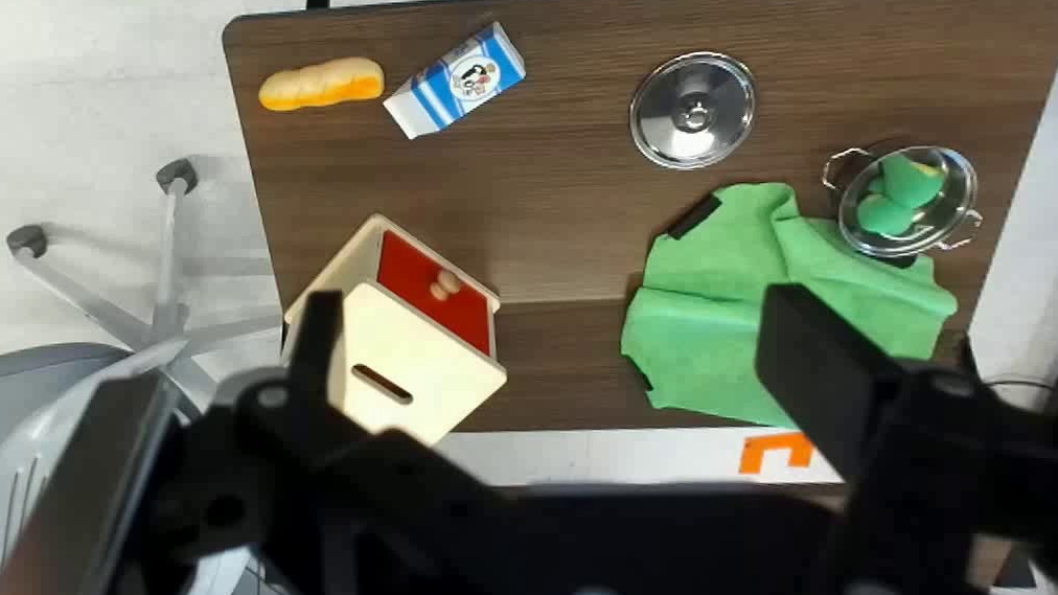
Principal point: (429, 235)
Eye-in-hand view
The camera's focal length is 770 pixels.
How many cm is the lid from the camera along each axis? The axes are x right, y down, z forward; give signed x, y, z.
[21.2, -9.9, 61.0]
